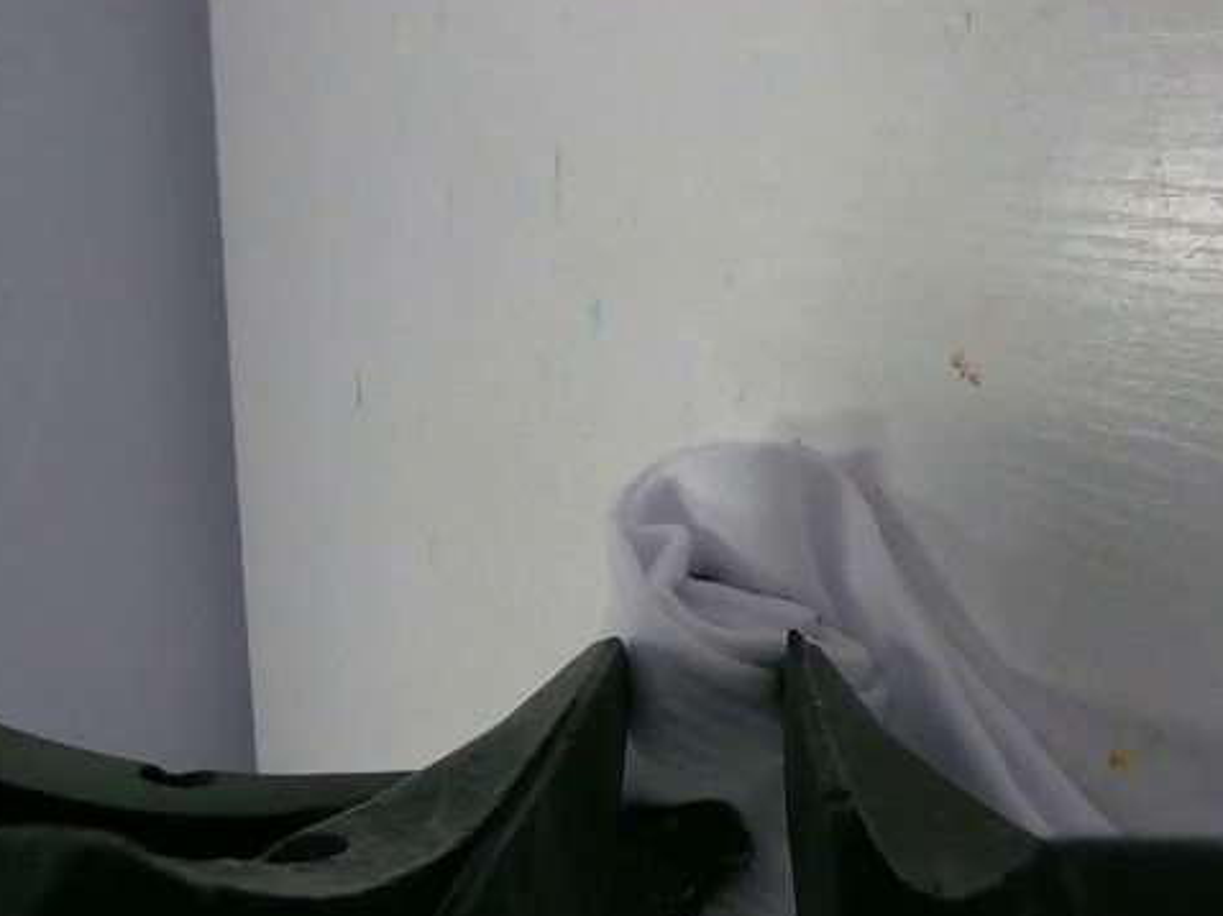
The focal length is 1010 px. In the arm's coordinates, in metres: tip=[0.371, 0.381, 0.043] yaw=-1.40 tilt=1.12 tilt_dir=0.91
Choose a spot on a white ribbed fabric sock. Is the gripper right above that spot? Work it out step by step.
White ribbed fabric sock: at (745, 543)
Spot straight below the gripper: (704, 664)
Error right in the picture ~ -0.004 m
Error up in the picture ~ 0.016 m
Picture right, in the arm's axes = (cos(yaw), sin(yaw)) = (cos(-1.40), sin(-1.40)) = (0.170, -0.985)
Picture up, in the arm's axes = (-sin(yaw), cos(yaw)) = (0.985, 0.170)
Move = error right * picture right + error up * picture up = -0.004 * (0.170, -0.985) + 0.016 * (0.985, 0.170) = (0.015, 0.007) m
New position = tip + move = (0.371, 0.381) + (0.015, 0.007) = (0.386, 0.388) m
Length of the move = sqrt(0.015**2 + 0.007**2) = 0.017 m
Lined up (within 0.02 m)? 0.017 < 0.02, so yes
